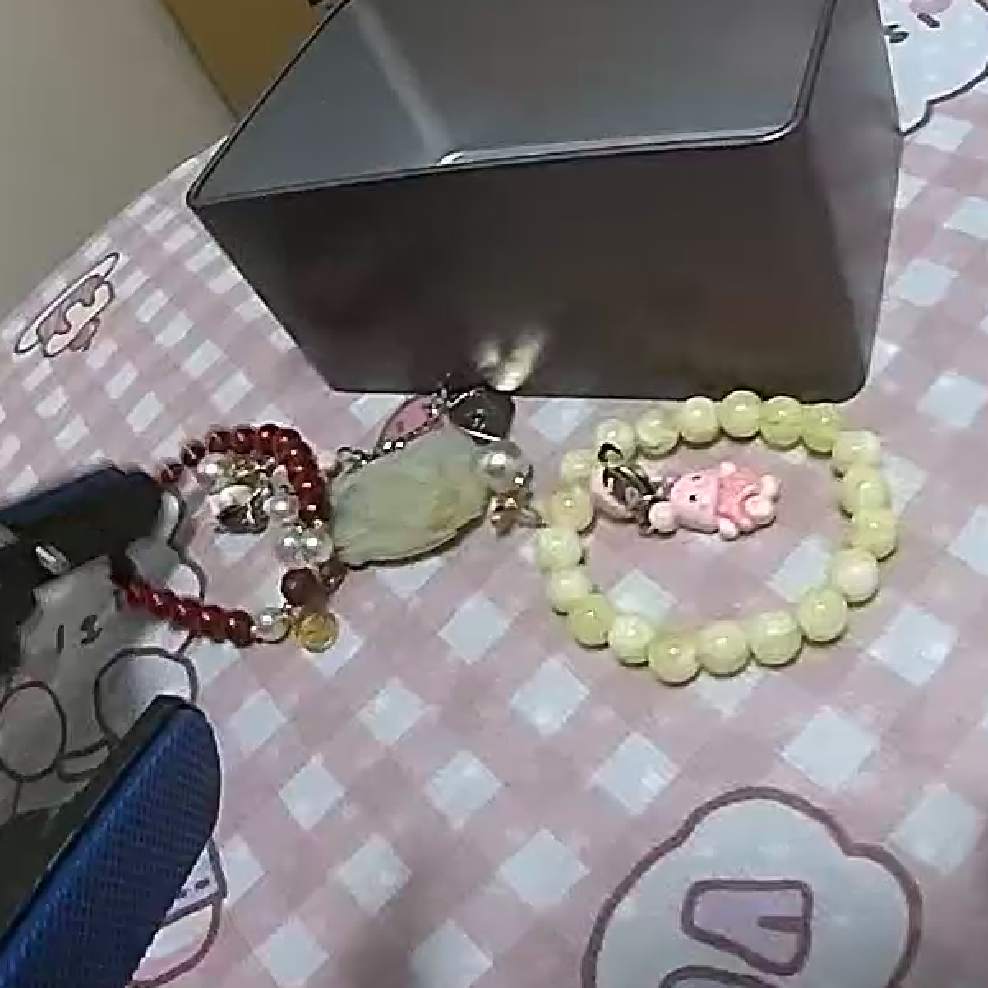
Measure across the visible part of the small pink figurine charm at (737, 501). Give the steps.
Actual span ≈ 2.1 cm
Edge pixels: (666, 495), (776, 505)
Apparent span = √((776 − 666)² + (505 − 495)²) = 110 px
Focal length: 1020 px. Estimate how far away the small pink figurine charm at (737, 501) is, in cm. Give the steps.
Distance from the camera = focal length × actual span / apparent span = 1020 × 2.1 / 110 = 19.5 cm
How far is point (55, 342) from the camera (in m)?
0.330
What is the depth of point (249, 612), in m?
0.220
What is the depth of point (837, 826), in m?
0.153
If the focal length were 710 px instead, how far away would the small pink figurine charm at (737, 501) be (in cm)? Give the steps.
Distance from the camera = focal length × actual span / apparent span = 710 × 2.1 / 110 = 13.6 cm
